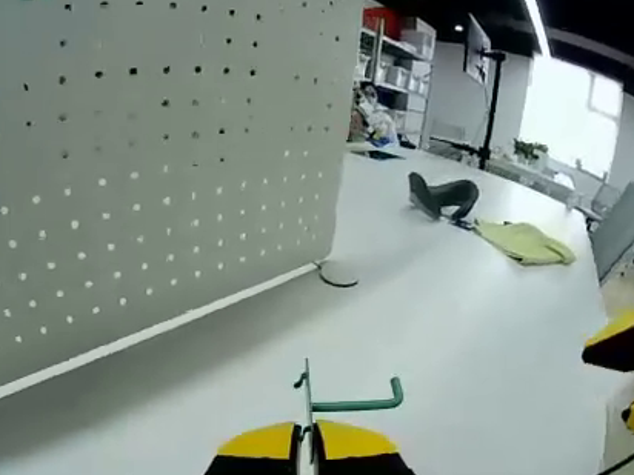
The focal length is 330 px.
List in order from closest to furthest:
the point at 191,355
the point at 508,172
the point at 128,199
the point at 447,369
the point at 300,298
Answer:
the point at 128,199
the point at 191,355
the point at 447,369
the point at 300,298
the point at 508,172

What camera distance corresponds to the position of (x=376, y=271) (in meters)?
0.43

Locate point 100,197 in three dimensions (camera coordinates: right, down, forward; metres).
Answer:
(-0.155, -0.033, 0.197)

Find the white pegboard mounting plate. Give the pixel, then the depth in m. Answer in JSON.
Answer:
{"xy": [76, 171], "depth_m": 0.176}

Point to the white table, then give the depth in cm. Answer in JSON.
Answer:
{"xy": [445, 340], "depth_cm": 31.8}

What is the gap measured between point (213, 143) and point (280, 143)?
0.07 m

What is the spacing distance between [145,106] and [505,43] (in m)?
5.93

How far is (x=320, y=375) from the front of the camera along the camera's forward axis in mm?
259

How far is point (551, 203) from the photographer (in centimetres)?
120.1

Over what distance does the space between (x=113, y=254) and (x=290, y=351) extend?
6.92 inches

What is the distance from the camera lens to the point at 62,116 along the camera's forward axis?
0.15m

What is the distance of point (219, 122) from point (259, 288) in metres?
0.19

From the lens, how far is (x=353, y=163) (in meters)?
1.09

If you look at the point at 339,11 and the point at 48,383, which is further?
the point at 339,11

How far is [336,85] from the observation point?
0.33 metres

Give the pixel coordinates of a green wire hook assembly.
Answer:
(351,405)

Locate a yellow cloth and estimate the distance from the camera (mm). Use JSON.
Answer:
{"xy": [523, 242], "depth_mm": 619}

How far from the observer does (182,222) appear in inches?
10.15

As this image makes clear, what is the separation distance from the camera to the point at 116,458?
0.15 meters

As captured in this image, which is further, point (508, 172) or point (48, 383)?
point (508, 172)

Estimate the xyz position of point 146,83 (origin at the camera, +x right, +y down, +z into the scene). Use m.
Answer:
(-0.118, -0.113, 0.190)
